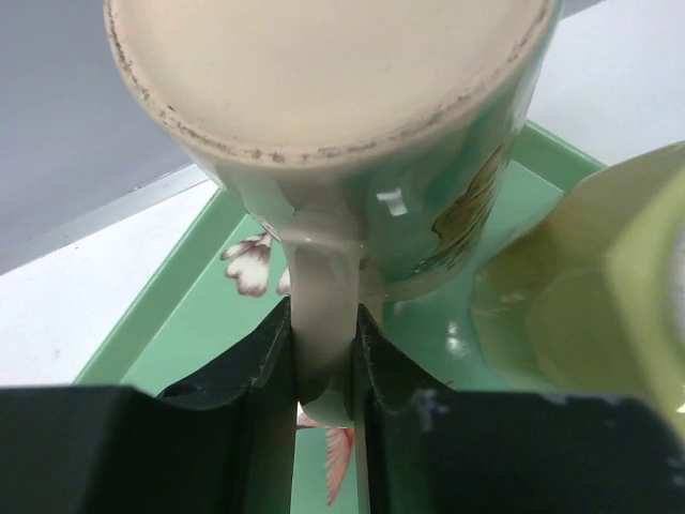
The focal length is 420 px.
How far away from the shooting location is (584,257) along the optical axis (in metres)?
0.084

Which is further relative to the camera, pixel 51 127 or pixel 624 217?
pixel 51 127

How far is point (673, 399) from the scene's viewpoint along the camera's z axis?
7.2 cm

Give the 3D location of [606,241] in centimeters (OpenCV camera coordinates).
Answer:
(5.1, -0.4, 8.0)

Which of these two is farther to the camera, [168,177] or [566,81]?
[168,177]

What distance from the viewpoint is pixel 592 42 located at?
194mm

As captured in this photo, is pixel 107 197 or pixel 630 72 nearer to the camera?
pixel 630 72

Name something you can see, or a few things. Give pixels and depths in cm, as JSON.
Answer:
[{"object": "green floral tray", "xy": [183, 322], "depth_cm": 20.6}, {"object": "yellow-green mug", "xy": [621, 301], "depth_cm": 7.6}]

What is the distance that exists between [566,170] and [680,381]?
0.421ft

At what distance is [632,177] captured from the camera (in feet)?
0.288

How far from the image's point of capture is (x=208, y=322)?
0.668 feet

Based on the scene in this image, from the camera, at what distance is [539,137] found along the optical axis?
0.176 m

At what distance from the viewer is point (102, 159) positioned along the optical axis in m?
0.210

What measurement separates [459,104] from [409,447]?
1.98 inches

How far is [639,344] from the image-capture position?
74 mm

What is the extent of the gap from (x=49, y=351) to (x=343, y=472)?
0.807ft

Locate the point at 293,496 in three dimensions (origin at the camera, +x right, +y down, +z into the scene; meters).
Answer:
(-0.008, 0.043, 0.076)

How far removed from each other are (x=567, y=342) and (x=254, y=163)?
0.076 m
